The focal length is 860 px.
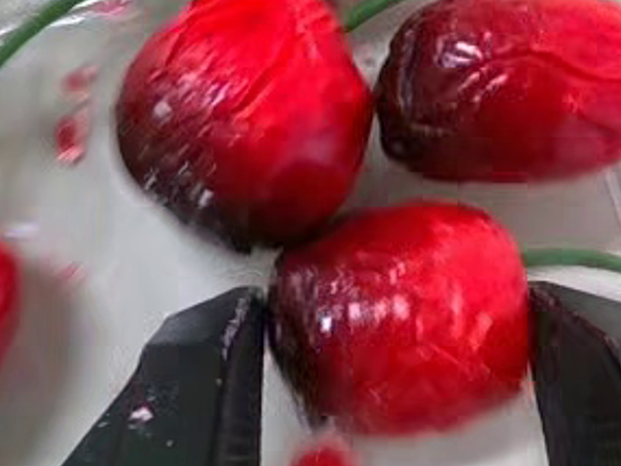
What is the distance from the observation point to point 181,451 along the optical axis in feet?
0.223

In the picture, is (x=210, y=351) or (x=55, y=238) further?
(x=55, y=238)

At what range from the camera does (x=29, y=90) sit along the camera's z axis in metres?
0.114

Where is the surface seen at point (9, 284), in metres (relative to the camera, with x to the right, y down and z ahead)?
(-0.038, 0.006, 0.109)

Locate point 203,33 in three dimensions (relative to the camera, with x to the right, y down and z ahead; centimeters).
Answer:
(-1.2, -2.2, 9.5)

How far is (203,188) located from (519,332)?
0.038m

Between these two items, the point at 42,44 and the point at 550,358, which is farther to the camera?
the point at 42,44

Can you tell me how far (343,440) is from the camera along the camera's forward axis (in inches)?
4.41

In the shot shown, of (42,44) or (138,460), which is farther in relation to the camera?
(42,44)

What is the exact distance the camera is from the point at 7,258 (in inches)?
4.34

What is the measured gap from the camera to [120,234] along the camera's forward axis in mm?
114

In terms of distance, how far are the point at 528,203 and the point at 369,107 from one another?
0.090 feet

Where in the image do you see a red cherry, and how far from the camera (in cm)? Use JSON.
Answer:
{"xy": [404, 319], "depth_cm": 8.8}

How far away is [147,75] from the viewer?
97 mm

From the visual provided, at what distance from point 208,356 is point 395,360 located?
0.020 m

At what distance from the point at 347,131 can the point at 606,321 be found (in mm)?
35

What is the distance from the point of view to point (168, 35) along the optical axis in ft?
0.318

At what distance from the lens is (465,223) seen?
9.5cm
